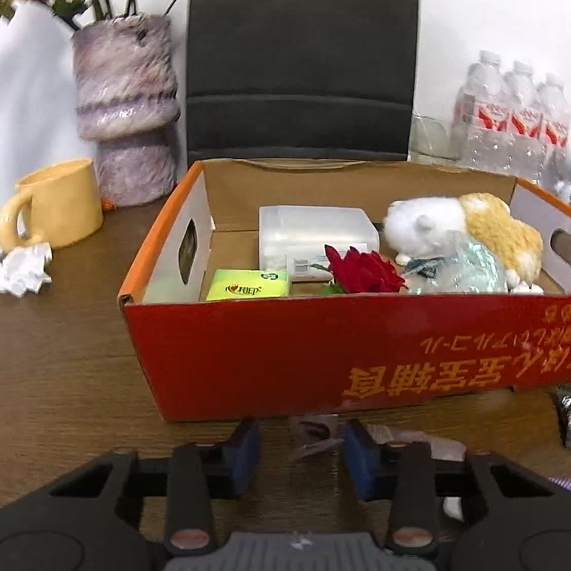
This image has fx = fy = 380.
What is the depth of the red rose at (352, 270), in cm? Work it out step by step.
Physical size ≈ 3.7 cm
Opposite edges: (328, 268), (397, 274)
Apparent size = sqrt((397 - 328)^2 + (274 - 268)^2) = 69 px
Depth = focal length * physical size / apparent size = 380 * 3.7 / 69 = 20.4 cm
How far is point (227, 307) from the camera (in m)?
0.13
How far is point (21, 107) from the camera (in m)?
0.39
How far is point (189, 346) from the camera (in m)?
0.14
